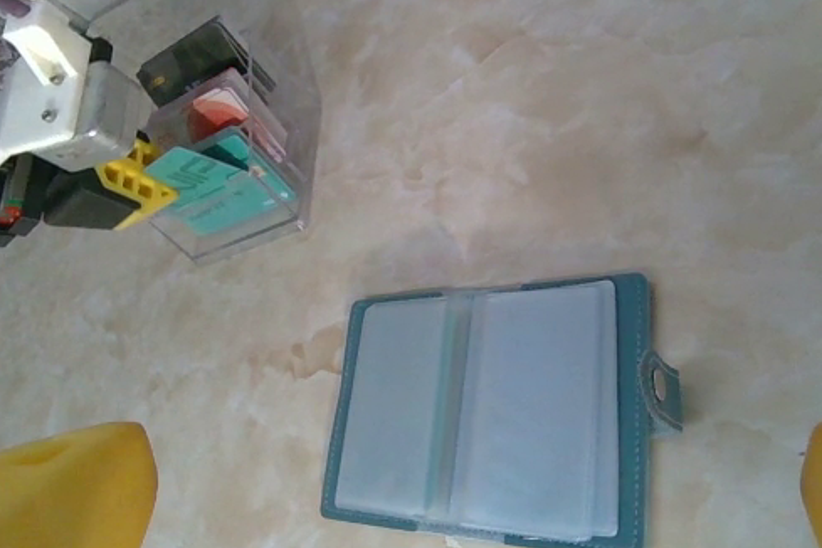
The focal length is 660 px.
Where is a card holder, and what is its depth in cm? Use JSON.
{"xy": [493, 419], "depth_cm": 27.1}
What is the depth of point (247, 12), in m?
0.569
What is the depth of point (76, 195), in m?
0.351
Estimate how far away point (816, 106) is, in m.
0.256
